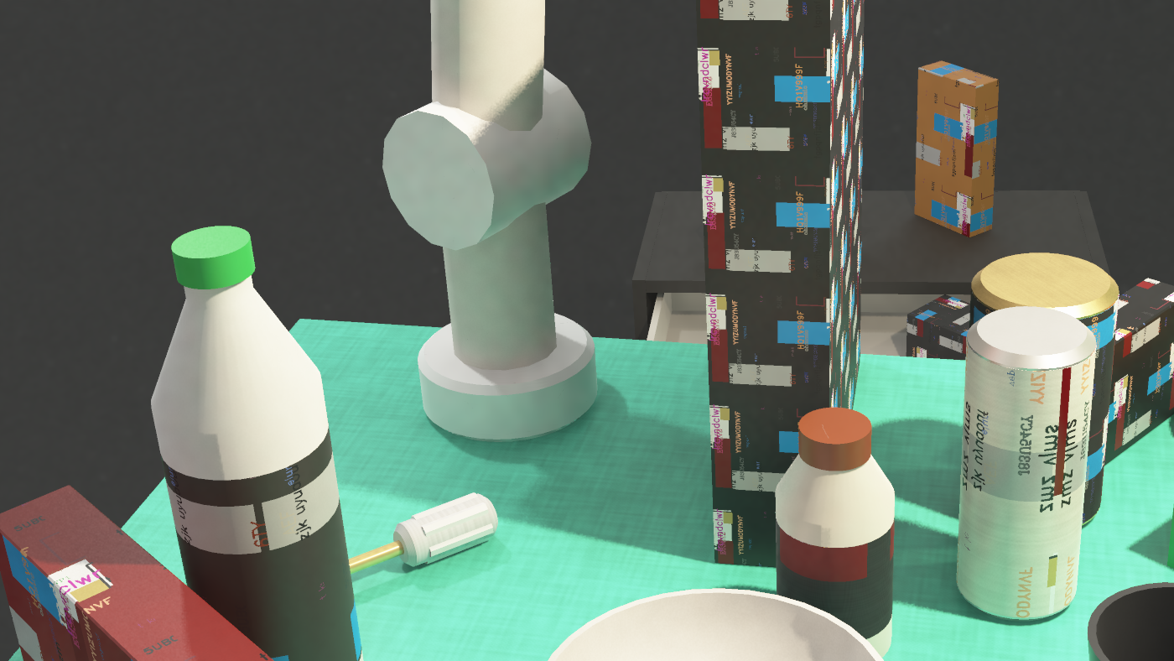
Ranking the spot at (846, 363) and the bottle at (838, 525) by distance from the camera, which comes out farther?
the spot at (846, 363)

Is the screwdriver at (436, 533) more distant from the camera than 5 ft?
no

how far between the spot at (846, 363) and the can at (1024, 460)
0.5 ft

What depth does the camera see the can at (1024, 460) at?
2.4 ft

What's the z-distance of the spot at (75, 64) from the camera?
14.9 ft

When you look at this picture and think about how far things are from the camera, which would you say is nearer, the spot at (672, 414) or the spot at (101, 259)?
the spot at (672, 414)

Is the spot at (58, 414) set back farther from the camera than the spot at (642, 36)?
no

